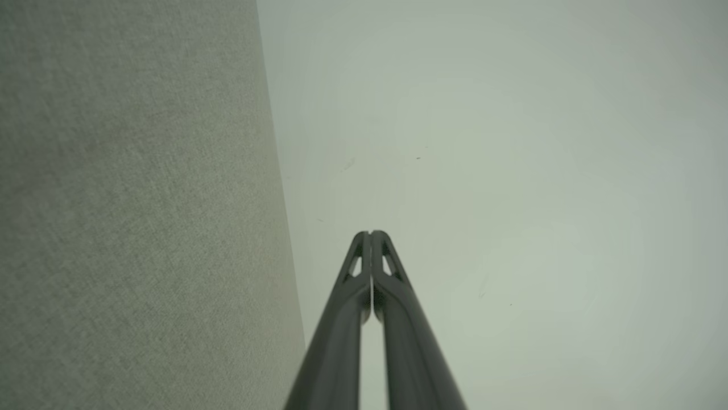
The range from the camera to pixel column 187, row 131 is 17.1 centimeters.
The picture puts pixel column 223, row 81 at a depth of 21.0 centimeters.
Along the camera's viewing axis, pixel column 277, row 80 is 51.3 centimeters out.
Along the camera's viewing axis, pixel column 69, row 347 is 10.4 centimeters out.
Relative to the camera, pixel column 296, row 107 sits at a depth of 53.7 centimeters.
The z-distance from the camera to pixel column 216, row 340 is 19.9 centimeters.
